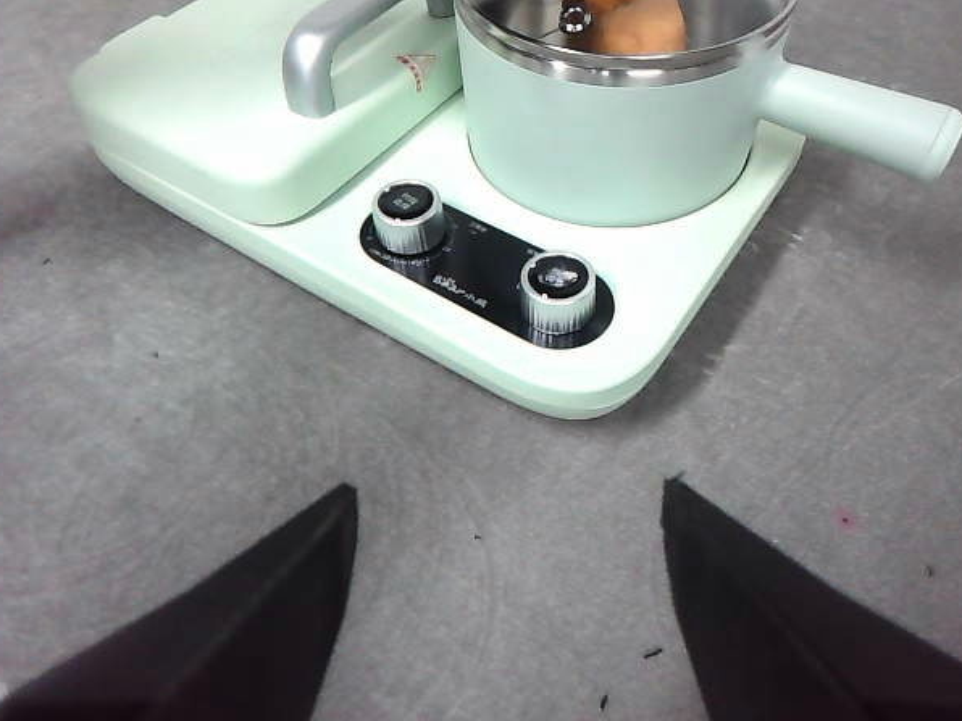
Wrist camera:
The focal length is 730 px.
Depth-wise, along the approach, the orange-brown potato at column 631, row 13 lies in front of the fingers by 25.8 cm.
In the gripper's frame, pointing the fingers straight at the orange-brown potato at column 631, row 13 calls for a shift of 5.6 cm right and 8.7 cm up.
